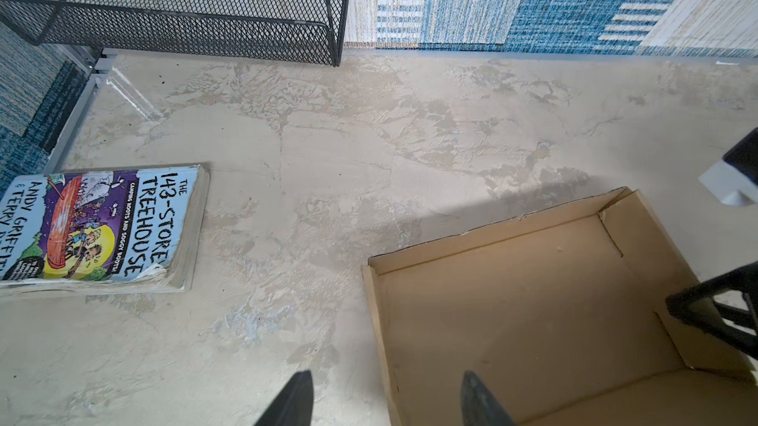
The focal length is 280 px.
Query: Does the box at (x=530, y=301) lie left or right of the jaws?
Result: From what I can see, right.
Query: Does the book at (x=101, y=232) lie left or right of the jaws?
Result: From what I can see, left.
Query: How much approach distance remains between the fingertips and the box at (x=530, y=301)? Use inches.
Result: Roughly 6 inches ahead of the tips.
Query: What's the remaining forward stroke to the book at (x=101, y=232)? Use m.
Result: Approximately 0.19 metres.
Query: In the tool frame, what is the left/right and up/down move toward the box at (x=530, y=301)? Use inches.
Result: Shift 6 inches right and 4 inches down.
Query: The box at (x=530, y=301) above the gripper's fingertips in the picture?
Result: Yes.
